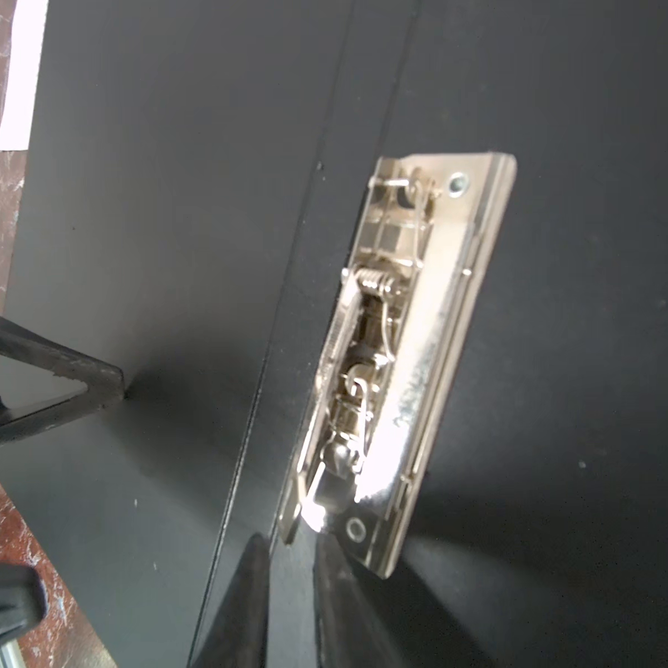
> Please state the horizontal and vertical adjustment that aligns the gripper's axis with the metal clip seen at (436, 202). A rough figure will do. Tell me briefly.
Go 4 centimetres right and 7 centimetres up.
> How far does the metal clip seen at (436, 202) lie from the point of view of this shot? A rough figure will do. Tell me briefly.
That's 9 centimetres.
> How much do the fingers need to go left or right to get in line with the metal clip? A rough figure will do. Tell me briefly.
That's 4 centimetres right.
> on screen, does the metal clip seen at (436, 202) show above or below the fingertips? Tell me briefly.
The metal clip seen at (436, 202) appears above the fingertips in the image.
